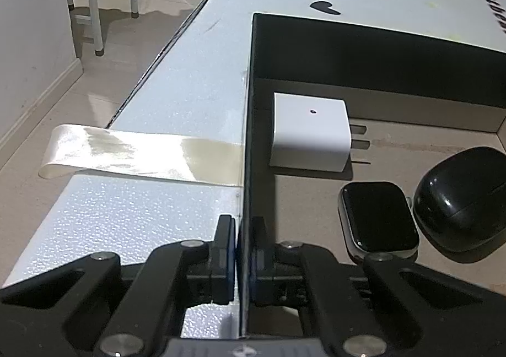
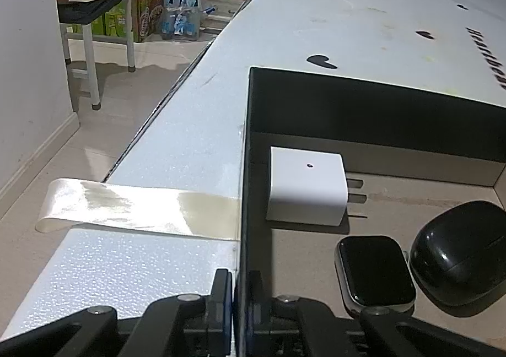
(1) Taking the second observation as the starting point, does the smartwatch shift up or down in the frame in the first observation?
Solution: Up.
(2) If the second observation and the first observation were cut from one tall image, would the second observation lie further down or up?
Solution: Up.
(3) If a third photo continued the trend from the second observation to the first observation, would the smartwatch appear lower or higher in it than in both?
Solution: Higher.
